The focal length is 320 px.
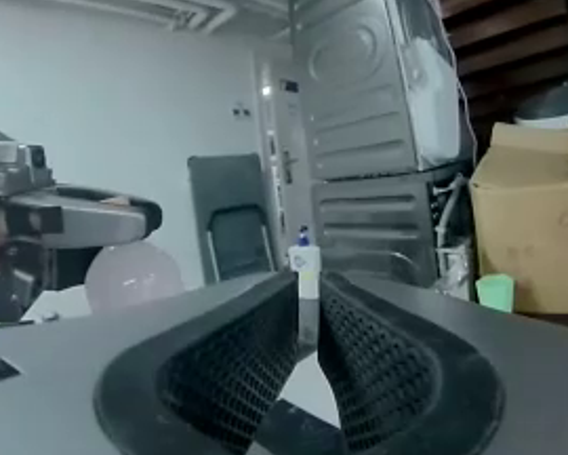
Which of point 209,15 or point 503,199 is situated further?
point 209,15

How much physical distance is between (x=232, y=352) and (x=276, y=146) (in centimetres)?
273.2

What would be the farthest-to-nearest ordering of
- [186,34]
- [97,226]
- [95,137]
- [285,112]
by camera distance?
[285,112] → [186,34] → [95,137] → [97,226]

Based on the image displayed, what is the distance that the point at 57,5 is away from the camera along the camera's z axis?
162.0cm

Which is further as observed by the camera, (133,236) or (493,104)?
(493,104)

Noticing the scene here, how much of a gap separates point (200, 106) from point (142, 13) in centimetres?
83.8

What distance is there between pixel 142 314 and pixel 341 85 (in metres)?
1.12

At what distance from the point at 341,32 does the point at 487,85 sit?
169.9 centimetres

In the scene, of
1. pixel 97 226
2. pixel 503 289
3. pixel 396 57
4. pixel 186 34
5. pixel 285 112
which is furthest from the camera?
pixel 285 112

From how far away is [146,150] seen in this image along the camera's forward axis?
7.080 ft

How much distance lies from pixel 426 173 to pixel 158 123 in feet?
6.39

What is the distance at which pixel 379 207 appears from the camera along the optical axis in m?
1.07

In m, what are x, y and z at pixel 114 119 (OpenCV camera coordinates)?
(-1.187, -0.669, 2.005)

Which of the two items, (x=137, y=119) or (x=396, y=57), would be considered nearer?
(x=396, y=57)

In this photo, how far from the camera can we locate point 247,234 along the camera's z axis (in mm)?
2536

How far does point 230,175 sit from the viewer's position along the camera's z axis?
94.97 inches

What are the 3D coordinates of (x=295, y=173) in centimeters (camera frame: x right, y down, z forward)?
(10.1, -47.5, 287.5)

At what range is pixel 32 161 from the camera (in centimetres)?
24.6

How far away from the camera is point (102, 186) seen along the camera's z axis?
2.02m

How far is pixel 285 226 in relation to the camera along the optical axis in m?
2.81

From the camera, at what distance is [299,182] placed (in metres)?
2.90

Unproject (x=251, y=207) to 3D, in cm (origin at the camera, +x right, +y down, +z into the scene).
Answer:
(-25.6, -15.0, 254.7)

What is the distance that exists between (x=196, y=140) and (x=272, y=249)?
41.75 inches
